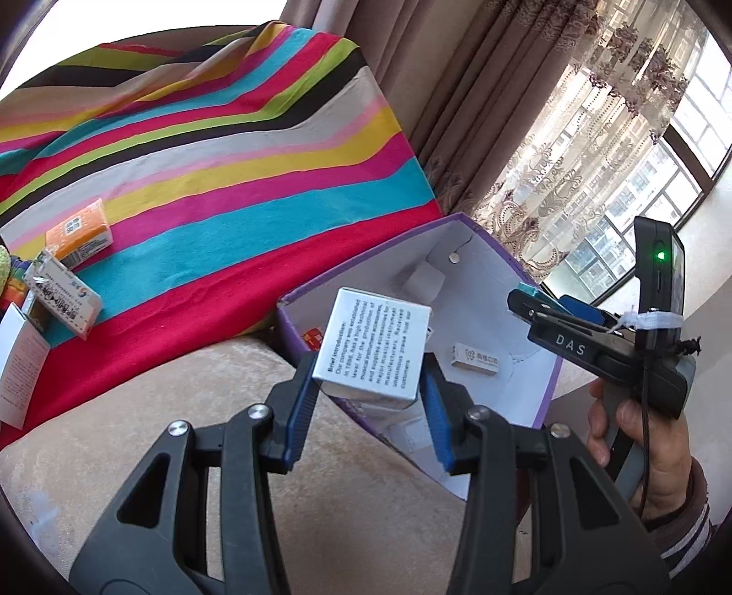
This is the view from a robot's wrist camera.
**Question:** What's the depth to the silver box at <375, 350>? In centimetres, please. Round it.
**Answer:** Its depth is about 10 cm.

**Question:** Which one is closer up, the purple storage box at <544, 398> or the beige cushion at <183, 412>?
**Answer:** It looks like the beige cushion is nearer.

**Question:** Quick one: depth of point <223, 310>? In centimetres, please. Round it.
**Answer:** Somewhere near 18 cm.

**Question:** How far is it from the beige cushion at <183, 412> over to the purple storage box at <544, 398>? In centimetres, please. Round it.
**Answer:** The distance is about 33 cm.

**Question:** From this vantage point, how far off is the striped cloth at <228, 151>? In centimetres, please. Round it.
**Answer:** Roughly 30 cm from the viewpoint.

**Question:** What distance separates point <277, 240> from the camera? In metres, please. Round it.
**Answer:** Somewhere near 0.24 m.

